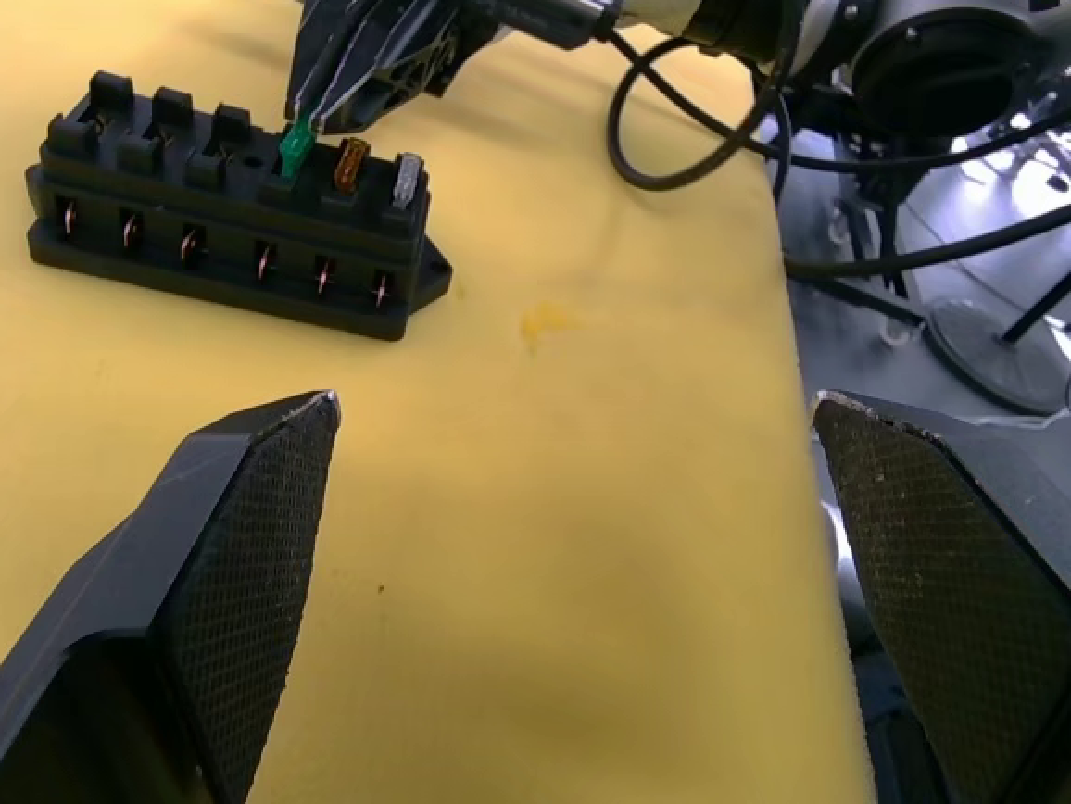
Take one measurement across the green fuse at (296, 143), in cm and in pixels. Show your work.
True size ≈ 1.3 cm
Opposite edges: (281, 171), (307, 125)
Apparent size = sqrt((307 - 281)^2 + (171 - 125)^2) = 53 px
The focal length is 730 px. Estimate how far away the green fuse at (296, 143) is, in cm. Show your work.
Distance from the camera = focal length * true size / apparent size = 730 * 1.3 / 53 = 17.9 cm
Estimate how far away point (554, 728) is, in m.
0.139
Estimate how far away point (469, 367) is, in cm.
20.2
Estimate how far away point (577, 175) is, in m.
0.294
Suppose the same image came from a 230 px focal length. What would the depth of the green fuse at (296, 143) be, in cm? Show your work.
Distance from the camera = focal length * true size / apparent size = 230 * 1.3 / 53 = 5.6 cm
